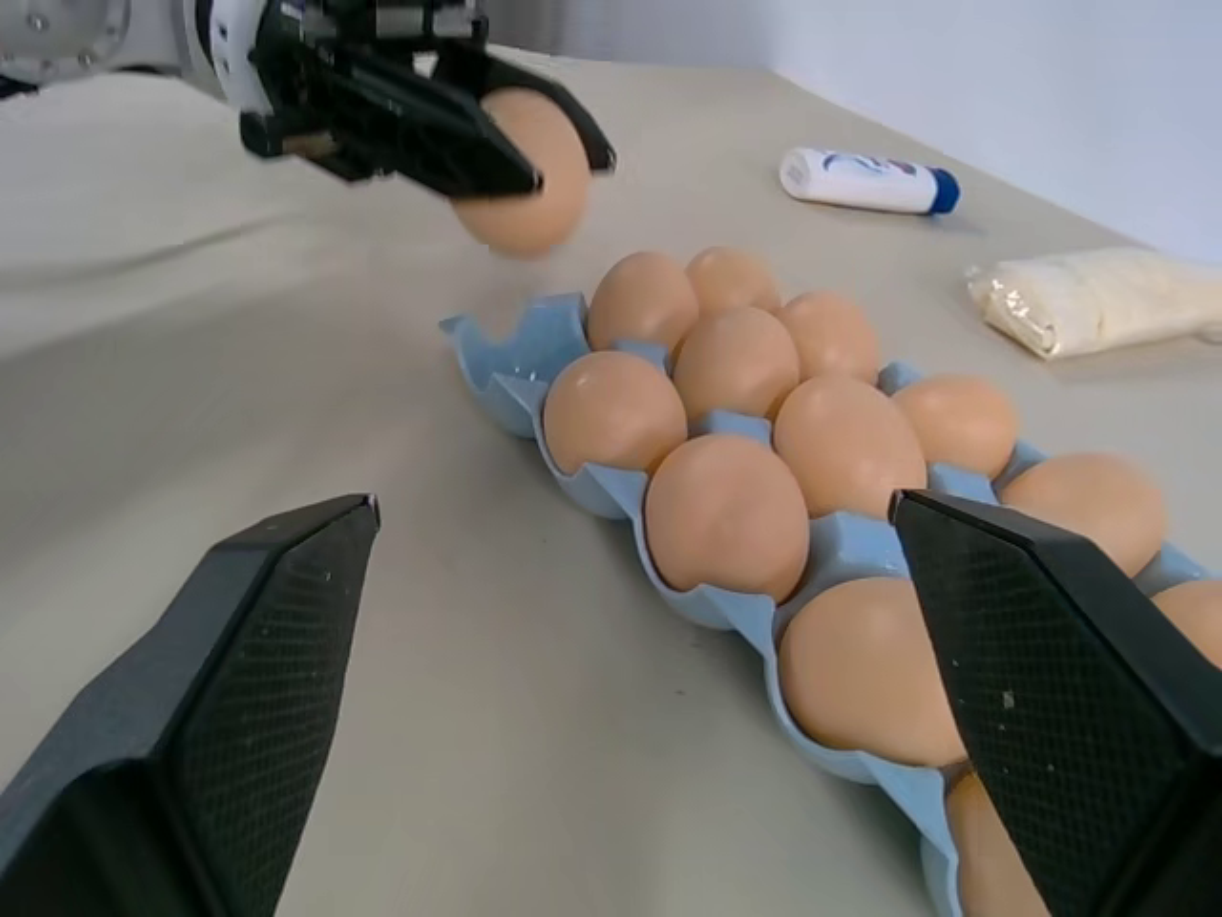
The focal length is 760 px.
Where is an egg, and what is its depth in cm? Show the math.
Position in the image: (728, 526)
Edges: (647, 506), (806, 523)
Span in the image = sqrt((806 - 647)**2 + (523 - 506)**2) = 160 px
True span ~ 4.1 cm
Depth = focal length * true span / span in the image = 760 * 4.1 / 160 = 19.5 cm
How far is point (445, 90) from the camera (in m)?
0.21
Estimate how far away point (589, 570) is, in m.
0.22
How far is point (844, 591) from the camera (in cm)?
17.5
